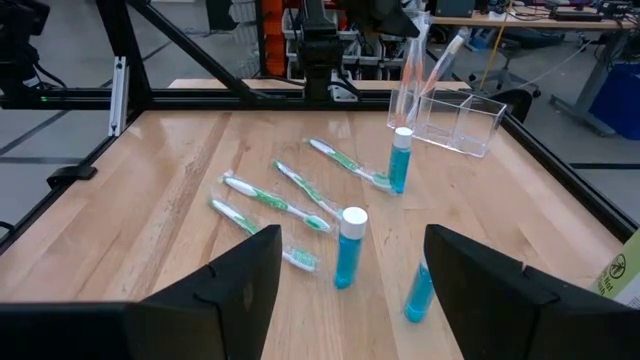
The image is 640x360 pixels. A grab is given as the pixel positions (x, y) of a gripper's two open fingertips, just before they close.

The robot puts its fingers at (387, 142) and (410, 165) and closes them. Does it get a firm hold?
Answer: Yes

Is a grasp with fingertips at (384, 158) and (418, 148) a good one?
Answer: Yes

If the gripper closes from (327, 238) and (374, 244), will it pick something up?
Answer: Yes

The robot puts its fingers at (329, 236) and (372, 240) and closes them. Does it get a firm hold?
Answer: Yes

